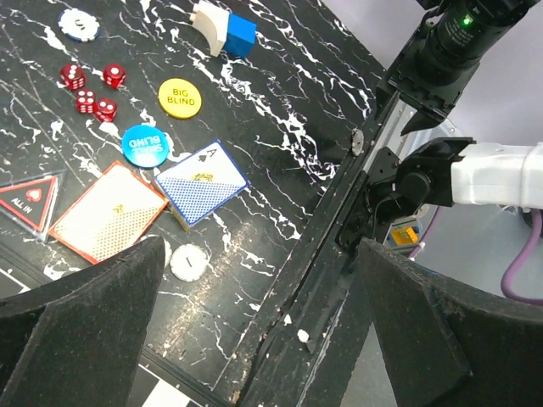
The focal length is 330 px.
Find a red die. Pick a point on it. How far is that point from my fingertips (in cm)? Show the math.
Where the fingertips would meet: at (261, 246), depth ≈ 14.9 cm
Red die: at (72, 75), depth ≈ 33.3 cm
Ahead = object depth - fingertip depth = 33.3 - 14.9 = 18.4 cm
Right of the fingertips ≈ -19.3 cm
Down from the fingertips ≈ -15.0 cm
Straight-line distance = √(ahead² + right² + down²) = √(18.4² + (-19.3)² + (-15.0)²) = 30.6 cm
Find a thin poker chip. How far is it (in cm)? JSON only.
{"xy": [80, 25], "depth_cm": 36.3}
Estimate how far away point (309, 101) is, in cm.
49.5
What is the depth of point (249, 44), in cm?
43.3
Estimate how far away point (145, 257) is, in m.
0.13
